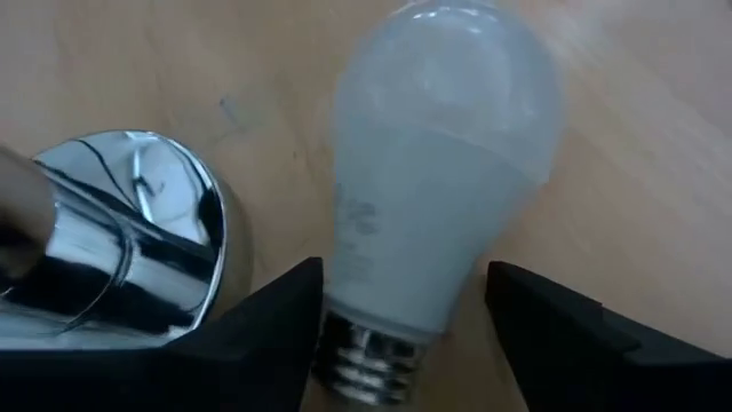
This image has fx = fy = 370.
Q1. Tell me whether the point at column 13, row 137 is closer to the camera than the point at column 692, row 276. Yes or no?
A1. No

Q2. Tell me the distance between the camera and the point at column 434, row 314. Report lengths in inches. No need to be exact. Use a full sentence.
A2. From the viewpoint of this photo, the point at column 434, row 314 is 4 inches away.

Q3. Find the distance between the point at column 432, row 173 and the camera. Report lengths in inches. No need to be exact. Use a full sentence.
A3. The camera's distance to the point at column 432, row 173 comes out to 4 inches.

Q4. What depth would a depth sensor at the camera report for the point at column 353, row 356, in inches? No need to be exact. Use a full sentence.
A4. The estimated depth of the point at column 353, row 356 from the camera is 3 inches.

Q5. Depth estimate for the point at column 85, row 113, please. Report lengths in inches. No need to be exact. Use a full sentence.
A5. From the lens, the point at column 85, row 113 is about 6 inches away.

